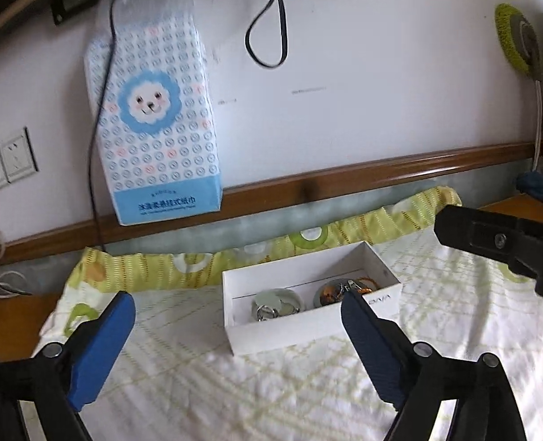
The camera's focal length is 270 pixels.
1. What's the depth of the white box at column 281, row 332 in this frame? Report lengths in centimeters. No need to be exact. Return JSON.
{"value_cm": 25}
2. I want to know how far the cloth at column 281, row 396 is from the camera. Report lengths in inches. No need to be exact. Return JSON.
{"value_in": 8}
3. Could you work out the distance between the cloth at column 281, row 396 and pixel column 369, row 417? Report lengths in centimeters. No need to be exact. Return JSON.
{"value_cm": 8}
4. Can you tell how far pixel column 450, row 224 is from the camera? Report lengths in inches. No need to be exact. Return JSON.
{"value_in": 4}
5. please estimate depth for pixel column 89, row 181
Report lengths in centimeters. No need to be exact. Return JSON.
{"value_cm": 30}
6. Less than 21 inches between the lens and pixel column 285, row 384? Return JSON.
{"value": true}
